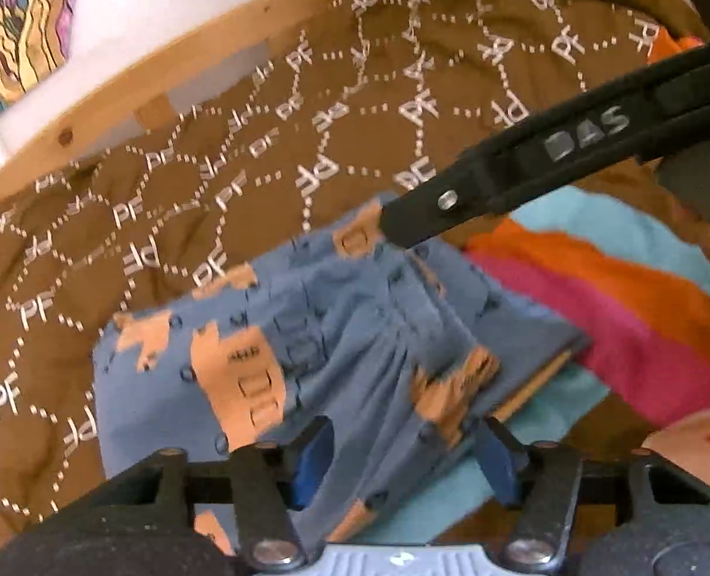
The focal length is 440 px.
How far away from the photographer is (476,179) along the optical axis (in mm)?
115

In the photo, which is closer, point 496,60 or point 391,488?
point 391,488

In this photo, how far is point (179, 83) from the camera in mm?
451

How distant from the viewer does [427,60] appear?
356 mm

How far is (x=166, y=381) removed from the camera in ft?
0.654

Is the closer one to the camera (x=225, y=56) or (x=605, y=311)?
(x=605, y=311)

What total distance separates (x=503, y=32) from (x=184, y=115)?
344 mm

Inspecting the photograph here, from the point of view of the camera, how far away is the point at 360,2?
1.350ft

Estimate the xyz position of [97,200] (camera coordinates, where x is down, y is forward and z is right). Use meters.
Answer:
(-0.091, 0.374, -0.258)

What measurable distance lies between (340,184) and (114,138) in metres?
0.328

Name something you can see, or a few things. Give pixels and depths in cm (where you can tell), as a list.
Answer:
- brown quilt [105, 243]: 34.7 cm
- wooden bed rail [176, 73]: 44.2 cm
- pants [293, 360]

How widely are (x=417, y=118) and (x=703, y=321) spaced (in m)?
0.243

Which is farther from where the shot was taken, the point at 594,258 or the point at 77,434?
the point at 77,434

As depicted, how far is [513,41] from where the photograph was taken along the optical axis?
0.310 meters

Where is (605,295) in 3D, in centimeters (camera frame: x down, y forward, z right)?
(0.2, 17.9, 11.6)

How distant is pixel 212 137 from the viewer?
0.424m

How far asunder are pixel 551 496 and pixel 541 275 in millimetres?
157

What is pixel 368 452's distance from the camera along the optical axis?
0.159m
